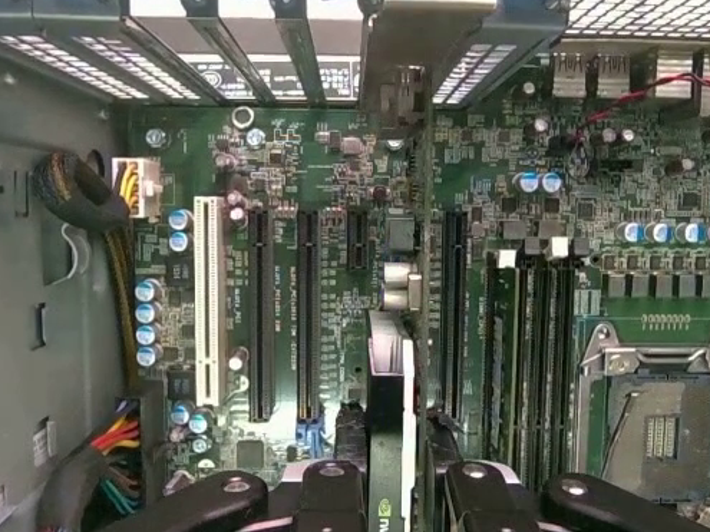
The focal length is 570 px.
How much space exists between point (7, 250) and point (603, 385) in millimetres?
233

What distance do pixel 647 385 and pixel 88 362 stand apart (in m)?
0.233

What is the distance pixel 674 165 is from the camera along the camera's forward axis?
0.765 ft

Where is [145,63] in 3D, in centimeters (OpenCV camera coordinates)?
(-6.4, -6.1, 17.0)

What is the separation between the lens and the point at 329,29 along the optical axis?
0.140 metres

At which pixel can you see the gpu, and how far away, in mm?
[389,475], 130 mm

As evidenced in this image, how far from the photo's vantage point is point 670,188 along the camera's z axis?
240 millimetres

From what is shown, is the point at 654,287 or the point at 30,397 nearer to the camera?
the point at 30,397

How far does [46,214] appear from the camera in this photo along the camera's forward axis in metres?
0.189

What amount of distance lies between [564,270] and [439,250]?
0.175ft

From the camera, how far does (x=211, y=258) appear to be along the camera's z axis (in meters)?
0.228

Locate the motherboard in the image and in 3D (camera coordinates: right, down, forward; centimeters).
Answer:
(597,276), at (10.6, 0.4, 24.3)

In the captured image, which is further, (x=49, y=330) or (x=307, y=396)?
(x=307, y=396)

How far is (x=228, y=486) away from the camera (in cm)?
10.0

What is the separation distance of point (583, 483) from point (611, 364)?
0.155 meters

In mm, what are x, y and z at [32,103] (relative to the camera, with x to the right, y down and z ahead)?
(-101, -51, 177)

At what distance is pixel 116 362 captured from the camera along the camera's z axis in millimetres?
241

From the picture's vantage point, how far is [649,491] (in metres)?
0.250

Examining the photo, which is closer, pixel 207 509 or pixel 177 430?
pixel 207 509
